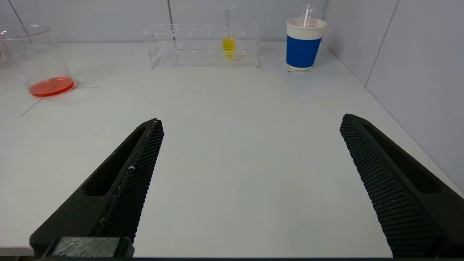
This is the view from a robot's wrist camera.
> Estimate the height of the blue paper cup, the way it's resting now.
I'd say 90 mm.
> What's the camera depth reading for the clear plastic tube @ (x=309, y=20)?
The camera is 485 mm from the clear plastic tube @ (x=309, y=20).
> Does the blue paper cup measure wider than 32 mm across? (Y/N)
Y
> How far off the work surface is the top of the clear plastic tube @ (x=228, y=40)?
Its top is 75 mm up.
